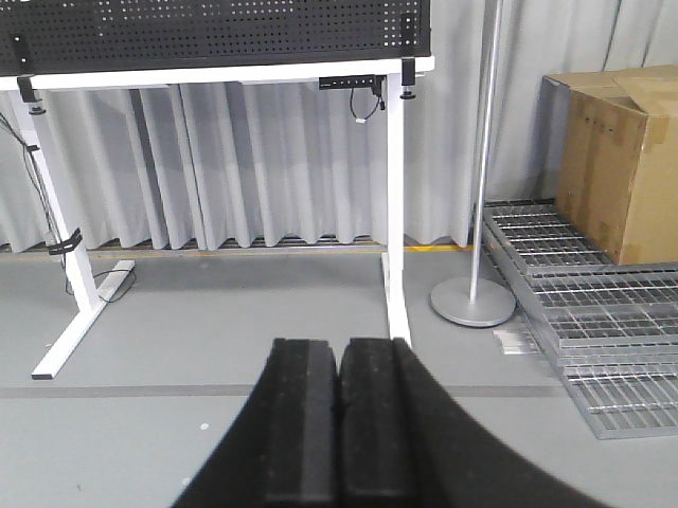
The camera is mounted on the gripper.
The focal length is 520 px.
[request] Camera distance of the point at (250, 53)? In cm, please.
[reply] 120.5
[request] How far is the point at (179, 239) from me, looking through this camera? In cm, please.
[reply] 218.2
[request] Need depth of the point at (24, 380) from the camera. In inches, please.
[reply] 60.3
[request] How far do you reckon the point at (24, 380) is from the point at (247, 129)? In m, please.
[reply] 1.099
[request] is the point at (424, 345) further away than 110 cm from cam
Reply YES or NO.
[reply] YES
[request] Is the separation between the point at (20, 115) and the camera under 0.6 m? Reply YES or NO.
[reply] NO
